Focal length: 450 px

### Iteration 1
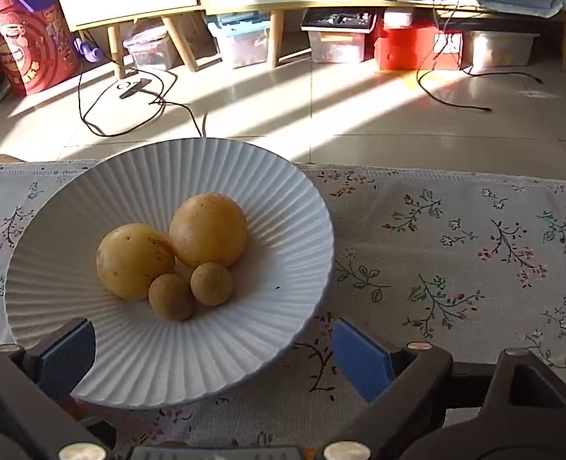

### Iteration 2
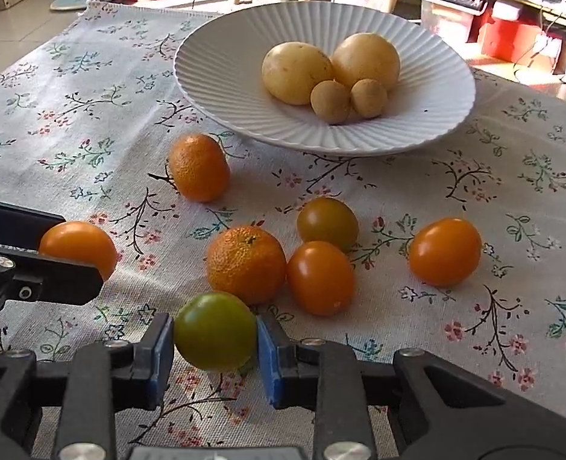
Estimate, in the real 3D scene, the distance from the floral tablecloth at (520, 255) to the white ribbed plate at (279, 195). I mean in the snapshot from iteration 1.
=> About 17.7 centimetres
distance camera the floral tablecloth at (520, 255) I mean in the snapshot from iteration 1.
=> About 28.6 centimetres
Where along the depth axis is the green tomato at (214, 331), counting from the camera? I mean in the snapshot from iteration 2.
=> About 13.2 centimetres
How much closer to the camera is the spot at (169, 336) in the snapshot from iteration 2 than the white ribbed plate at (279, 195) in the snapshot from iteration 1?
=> 17.7 centimetres
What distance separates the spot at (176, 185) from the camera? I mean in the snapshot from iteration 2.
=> About 24.2 centimetres
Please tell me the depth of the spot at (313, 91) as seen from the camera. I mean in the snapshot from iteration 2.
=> About 28.8 centimetres
